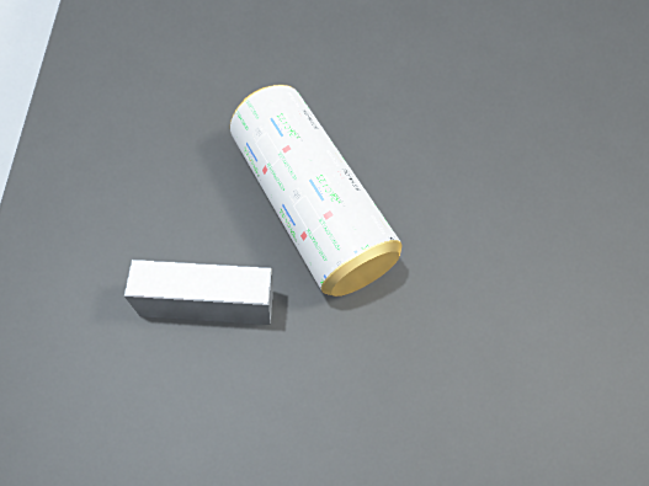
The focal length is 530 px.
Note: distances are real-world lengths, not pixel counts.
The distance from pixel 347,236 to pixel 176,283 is 9.7 centimetres.
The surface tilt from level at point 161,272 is 0 degrees.
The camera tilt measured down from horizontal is 64 degrees.
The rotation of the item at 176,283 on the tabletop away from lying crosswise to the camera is 2 degrees.
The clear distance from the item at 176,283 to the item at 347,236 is 2.1 centimetres.
